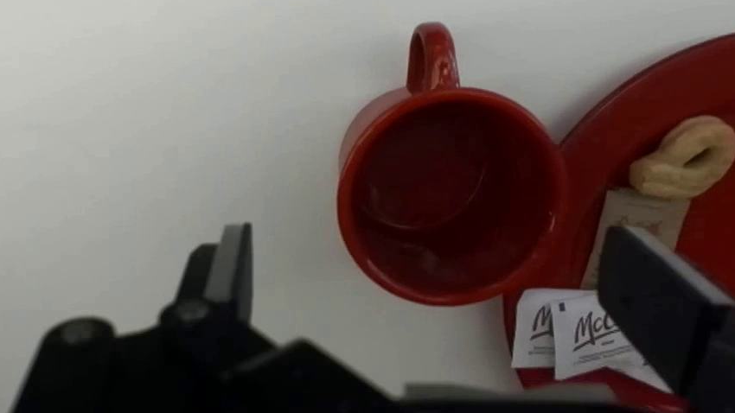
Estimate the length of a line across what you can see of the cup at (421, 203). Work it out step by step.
True size ≈ 8.7 cm
Opposite edges: (359, 266), (520, 106)
Apparent size = √((520 − 359)² + (266 − 106)²) = 227 px
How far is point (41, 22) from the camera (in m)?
0.316
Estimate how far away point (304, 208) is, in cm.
33.9
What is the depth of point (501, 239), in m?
0.278
